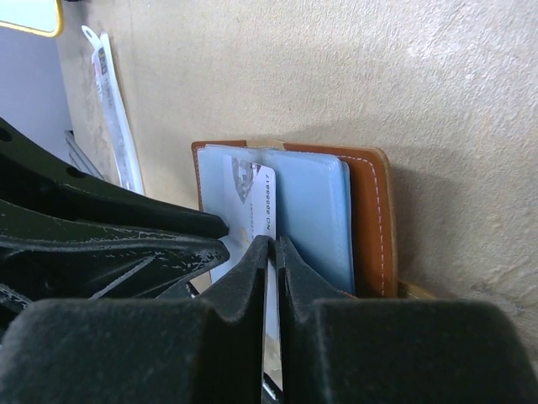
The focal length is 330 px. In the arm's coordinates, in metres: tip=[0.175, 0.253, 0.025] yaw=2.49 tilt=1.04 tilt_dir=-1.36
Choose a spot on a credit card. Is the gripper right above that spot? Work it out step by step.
Credit card: at (252, 202)
Where the gripper would land: (298, 233)
Error right in the picture ≈ -0.012 m
Error up in the picture ≈ 0.016 m
Picture right, in the arm's axes = (cos(yaw), sin(yaw)) = (cos(2.49), sin(2.49)) = (-0.795, 0.606)
Picture up, in the arm's axes = (-sin(yaw), cos(yaw)) = (-0.606, -0.795)
Move = error right × picture right + error up × picture up = -0.012 × (-0.795, 0.606) + 0.016 × (-0.606, -0.795) = (0.000, -0.020) m
New position = tip + move = (0.175, 0.253) + (0.000, -0.020) = (0.175, 0.233) m
Length of the move = √(0.000² + (-0.020)²) = 0.02000 m
Lined up (within 0.02 m)? 0.02000 ≥ 0.02, so no
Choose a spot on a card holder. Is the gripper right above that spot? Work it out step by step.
Card holder: at (315, 210)
Where the gripper would land: (298, 233)
Error right in the picture ≈ 0.032 m
Error up in the picture ≈ 0.023 m
Picture right, in the arm's axes = (cos(yaw), sin(yaw)) = (cos(2.49), sin(2.49)) = (-0.795, 0.606)
Picture up, in the arm's axes = (-sin(yaw), cos(yaw)) = (-0.606, -0.795)
Move = error right × picture right + error up × picture up = 0.032 × (-0.795, 0.606) + 0.023 × (-0.606, -0.795) = (-0.039, 0.001) m
New position = tip + move = (0.175, 0.253) + (-0.039, 0.001) = (0.136, 0.254) m
Length of the move = √((-0.039)² + 0.001²) = 0.039 m
Lined up (within 0.02 m)? 0.039 ≥ 0.02, so no
